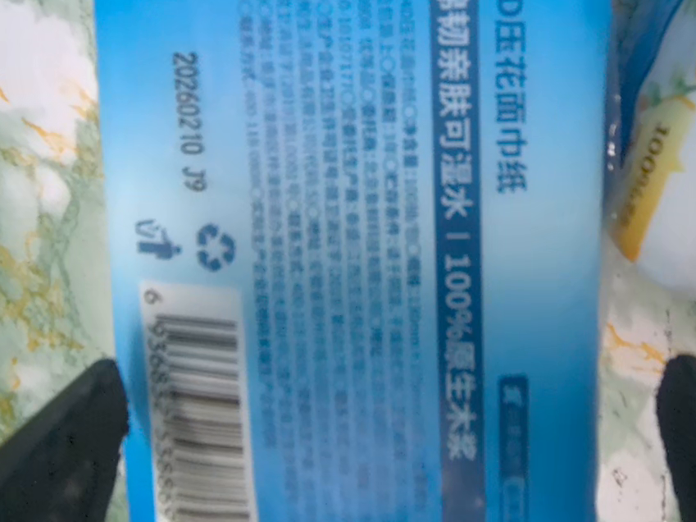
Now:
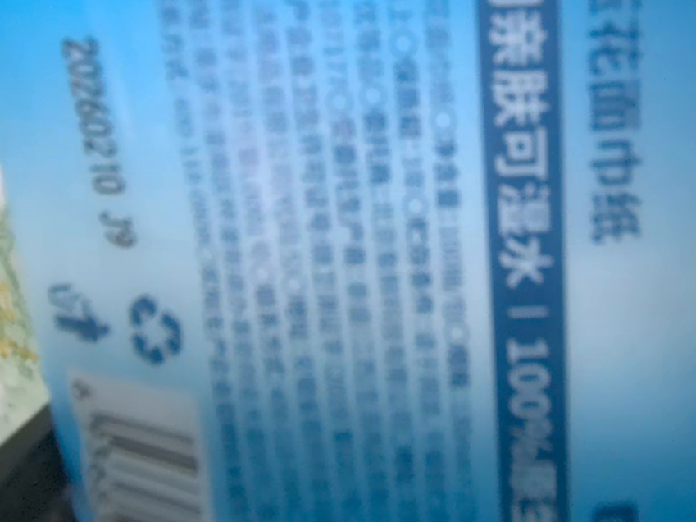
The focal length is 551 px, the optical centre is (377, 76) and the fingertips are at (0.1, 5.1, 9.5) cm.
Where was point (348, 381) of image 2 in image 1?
[343, 279]
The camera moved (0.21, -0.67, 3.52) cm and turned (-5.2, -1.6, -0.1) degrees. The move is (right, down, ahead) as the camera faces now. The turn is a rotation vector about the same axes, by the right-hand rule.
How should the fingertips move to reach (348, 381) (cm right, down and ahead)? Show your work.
In image 1: (343, 279)
Lens distortion: small
Corrected for the turn = (343, 279) rotated by (5.2, 1.6, 0.1) degrees = (359, 224)
Disparity in y = 224 - 381 = -157 px
Pixels from centre = 224 - 76 = 148 px
Depth = (focal length · move down - pixels from centre · move ahead) / disparity = (551 · (-0.67) - 148 · 3.52) / (-157) = (-369.17 - 520.96) / (-157) = -890.13 / (-157) = 5.7 cm
Right of the camera ≈ -0.3 cm
Down from the camera ≈ 2.9 cm
From the fingertips = (right, down, depth) - fingertips = (-0.3, 2.9, 5.7) - (0.1, 5.1, 9.5) = (-0.4, -2.2, -3.8) cm
If I closed now, would that point be between the fingertips? no
